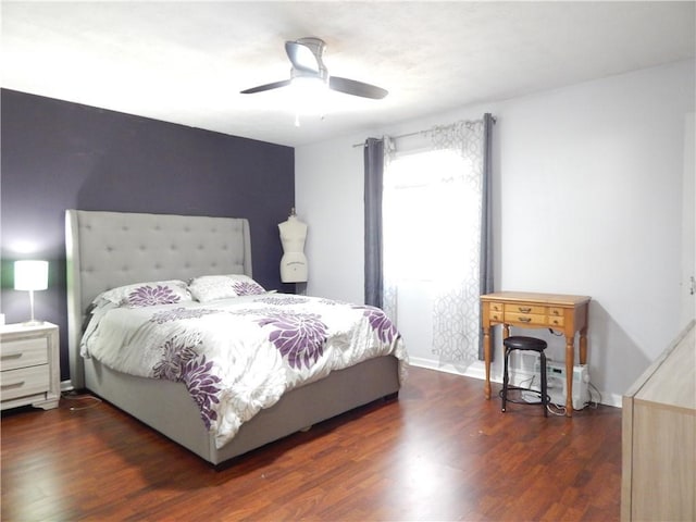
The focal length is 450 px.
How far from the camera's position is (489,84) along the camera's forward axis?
3.37 metres

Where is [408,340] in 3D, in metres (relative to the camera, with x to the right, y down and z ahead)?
(0.61, 0.81, 4.52)

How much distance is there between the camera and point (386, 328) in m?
3.32

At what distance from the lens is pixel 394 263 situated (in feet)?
14.8

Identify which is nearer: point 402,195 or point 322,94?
point 322,94

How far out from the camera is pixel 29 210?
3467 millimetres

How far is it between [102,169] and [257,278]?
1.94 m

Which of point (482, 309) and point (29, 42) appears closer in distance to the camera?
point (29, 42)

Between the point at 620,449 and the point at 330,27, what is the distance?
2880mm

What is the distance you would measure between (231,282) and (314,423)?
1.76 metres

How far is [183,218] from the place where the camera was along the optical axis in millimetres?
4309

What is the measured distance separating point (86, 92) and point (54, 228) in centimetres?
111

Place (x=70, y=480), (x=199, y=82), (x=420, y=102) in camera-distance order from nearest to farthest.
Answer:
(x=70, y=480) → (x=199, y=82) → (x=420, y=102)

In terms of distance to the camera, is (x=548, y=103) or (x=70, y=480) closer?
(x=70, y=480)

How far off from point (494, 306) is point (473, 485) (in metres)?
1.49

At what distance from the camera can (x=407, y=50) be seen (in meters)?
2.75

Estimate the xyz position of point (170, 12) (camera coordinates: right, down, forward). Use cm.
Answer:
(-90, -125, 225)

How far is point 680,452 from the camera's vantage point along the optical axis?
1129 millimetres

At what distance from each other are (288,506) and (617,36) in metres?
3.08

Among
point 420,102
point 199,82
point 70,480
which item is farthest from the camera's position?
point 420,102

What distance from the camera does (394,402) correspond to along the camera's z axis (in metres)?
3.39

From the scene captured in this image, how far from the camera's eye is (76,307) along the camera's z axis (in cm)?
356

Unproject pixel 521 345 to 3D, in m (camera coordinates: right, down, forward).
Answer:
(1.21, 0.59, 3.13)
